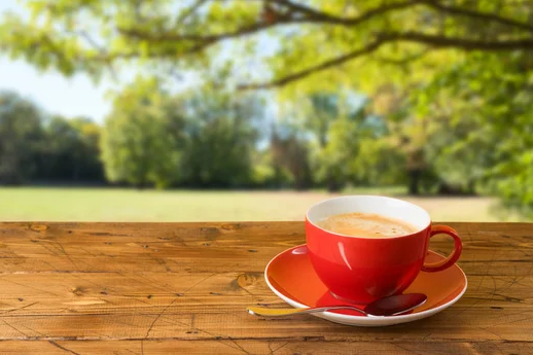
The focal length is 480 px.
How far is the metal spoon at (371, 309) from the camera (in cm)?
53.0
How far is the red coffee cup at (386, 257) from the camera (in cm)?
54.0
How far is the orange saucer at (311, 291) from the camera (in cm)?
59.4
